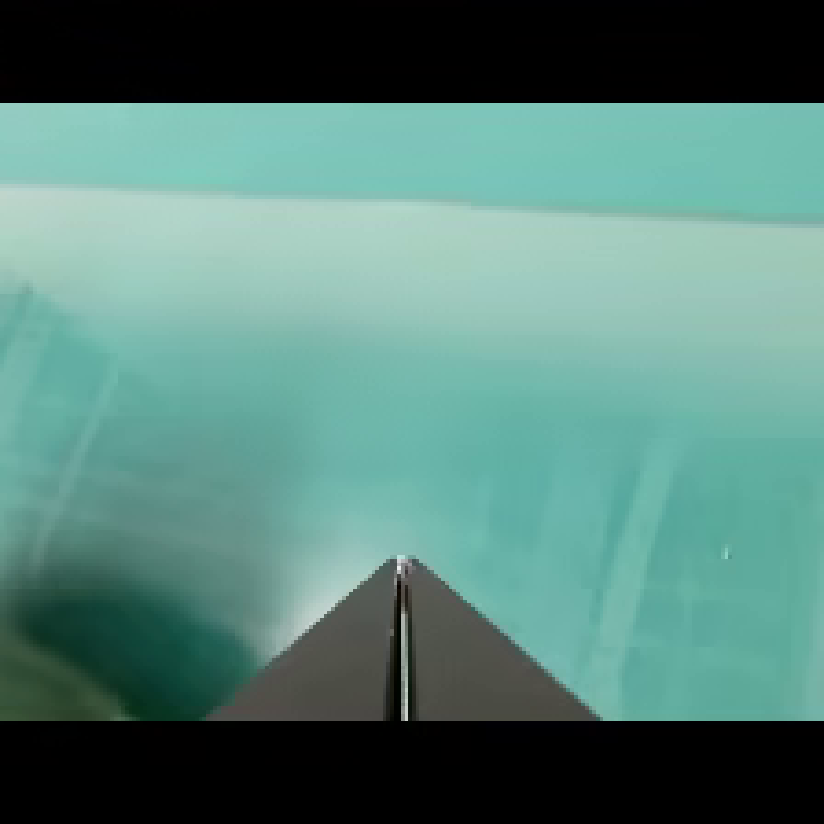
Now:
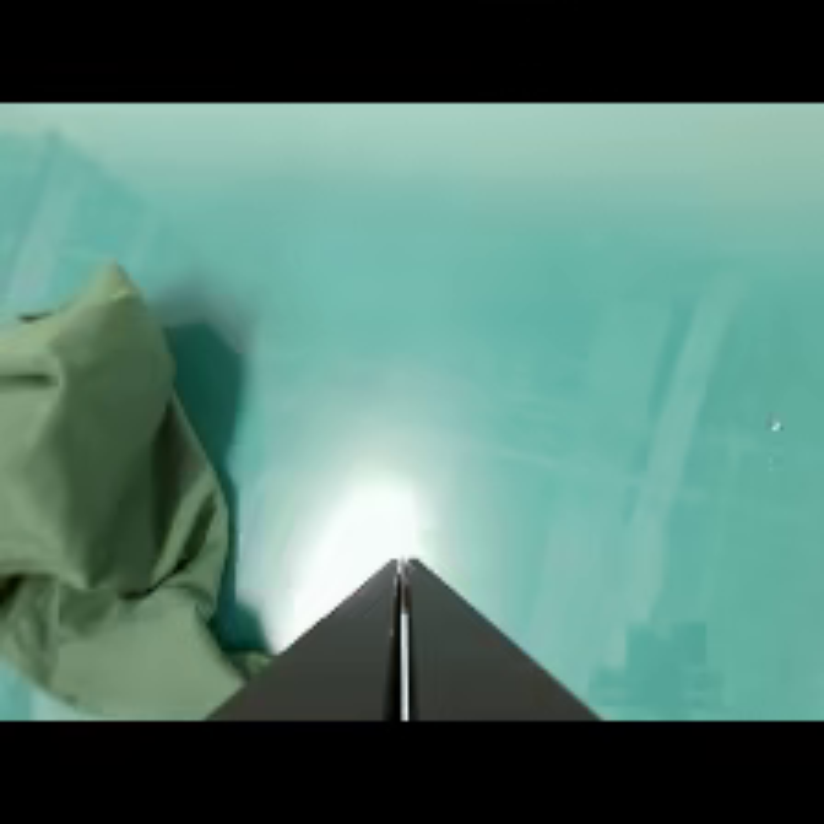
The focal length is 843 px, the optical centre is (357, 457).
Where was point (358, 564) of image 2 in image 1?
hidden
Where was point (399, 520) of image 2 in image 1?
hidden
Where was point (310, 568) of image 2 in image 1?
hidden
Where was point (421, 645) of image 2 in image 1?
on the gripper
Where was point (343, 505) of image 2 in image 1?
hidden
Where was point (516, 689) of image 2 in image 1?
on the gripper
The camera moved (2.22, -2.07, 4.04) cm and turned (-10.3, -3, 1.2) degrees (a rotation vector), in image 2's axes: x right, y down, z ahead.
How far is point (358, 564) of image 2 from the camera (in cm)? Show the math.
Match in image 1: hidden, so can't triangulate
Estimated depth: about 52.8 cm
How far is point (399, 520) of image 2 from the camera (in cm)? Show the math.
Match in image 1: hidden, so can't triangulate
Estimated depth: about 52.4 cm
